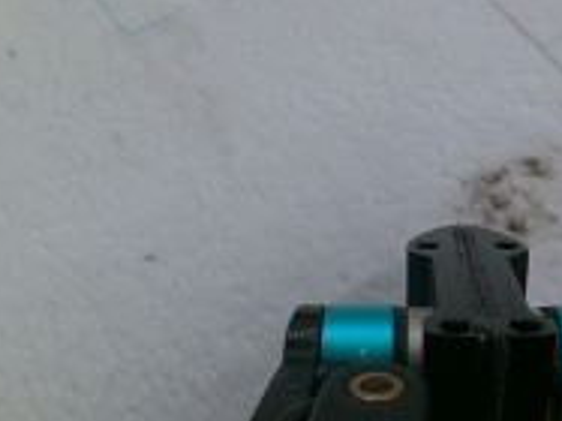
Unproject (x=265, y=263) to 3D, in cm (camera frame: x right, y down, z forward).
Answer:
(-0.2, 1.0, 12.1)

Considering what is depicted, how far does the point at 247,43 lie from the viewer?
0.478 feet

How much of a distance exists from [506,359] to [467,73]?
8.2 cm

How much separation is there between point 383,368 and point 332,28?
0.313ft

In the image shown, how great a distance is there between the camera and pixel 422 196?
0.123 metres

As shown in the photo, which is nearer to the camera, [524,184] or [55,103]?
[524,184]

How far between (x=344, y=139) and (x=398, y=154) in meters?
0.011

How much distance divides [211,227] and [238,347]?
2.4cm

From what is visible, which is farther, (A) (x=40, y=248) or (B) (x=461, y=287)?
(A) (x=40, y=248)

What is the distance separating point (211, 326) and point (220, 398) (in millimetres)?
13

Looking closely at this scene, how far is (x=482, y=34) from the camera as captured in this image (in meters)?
0.140

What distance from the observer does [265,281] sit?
0.392 feet

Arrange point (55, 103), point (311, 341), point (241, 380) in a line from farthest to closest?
point (55, 103), point (241, 380), point (311, 341)

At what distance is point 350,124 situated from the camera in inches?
5.23

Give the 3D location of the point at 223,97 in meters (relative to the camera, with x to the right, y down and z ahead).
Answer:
(-0.011, -0.023, 0.140)

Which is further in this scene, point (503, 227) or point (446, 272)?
point (503, 227)

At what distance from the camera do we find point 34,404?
115 millimetres

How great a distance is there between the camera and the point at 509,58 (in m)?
0.136

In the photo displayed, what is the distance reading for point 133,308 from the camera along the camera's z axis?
0.396 feet

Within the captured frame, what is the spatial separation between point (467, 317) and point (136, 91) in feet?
0.308

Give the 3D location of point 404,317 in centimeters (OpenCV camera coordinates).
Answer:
(1.5, 1.3, 7.6)

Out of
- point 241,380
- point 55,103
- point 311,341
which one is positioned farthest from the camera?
point 55,103

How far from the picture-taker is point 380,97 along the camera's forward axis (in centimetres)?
13.5
